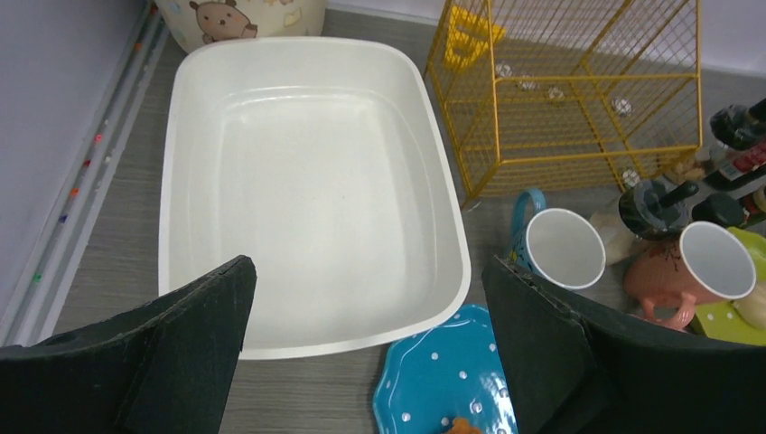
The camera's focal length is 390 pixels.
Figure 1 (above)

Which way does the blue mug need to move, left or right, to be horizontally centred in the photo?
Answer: left
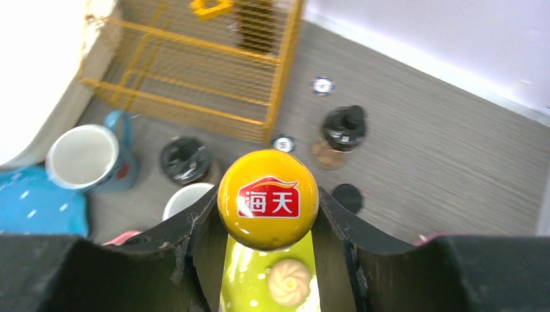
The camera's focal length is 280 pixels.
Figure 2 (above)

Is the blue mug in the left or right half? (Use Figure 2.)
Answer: left
